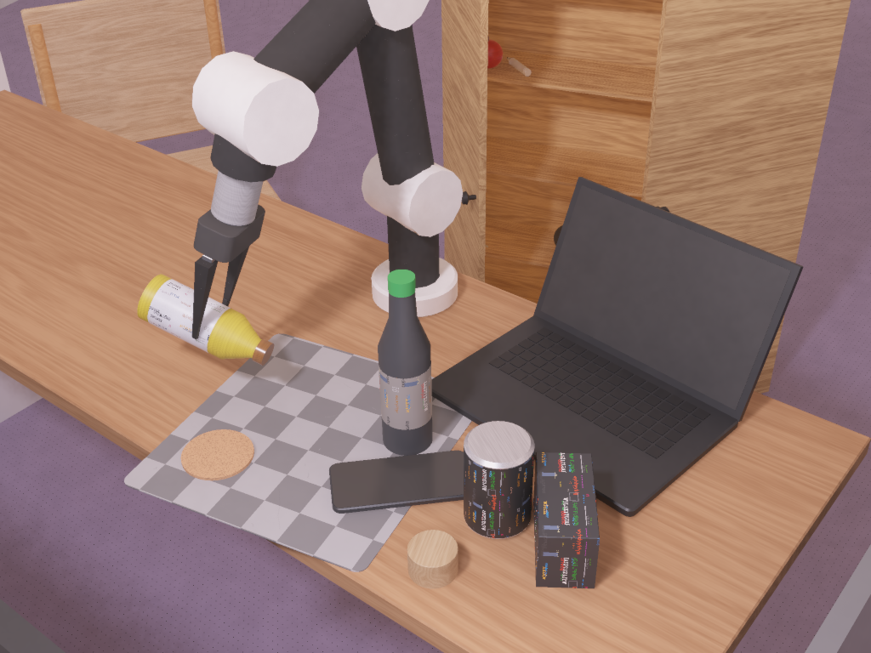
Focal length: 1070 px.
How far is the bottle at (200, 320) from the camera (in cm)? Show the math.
True size ≈ 17.2 cm
Edges: (143, 292), (270, 355)
Size in the image = sqrt((270 - 143)^2 + (355 - 292)^2) = 142 px
Distance from the camera = focal length * true size / size in the image = 1070 * 17.2 / 142 = 129.6 cm
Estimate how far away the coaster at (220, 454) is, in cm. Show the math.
True size ≈ 8.6 cm
Edges: (181, 454), (253, 454)
Size in the image = 253 - 181 = 72 px
Distance from the camera = focal length * true size / size in the image = 1070 * 8.6 / 72 = 127.8 cm
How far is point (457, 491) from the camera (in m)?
1.201
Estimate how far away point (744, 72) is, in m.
1.992
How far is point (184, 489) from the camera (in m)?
1.221
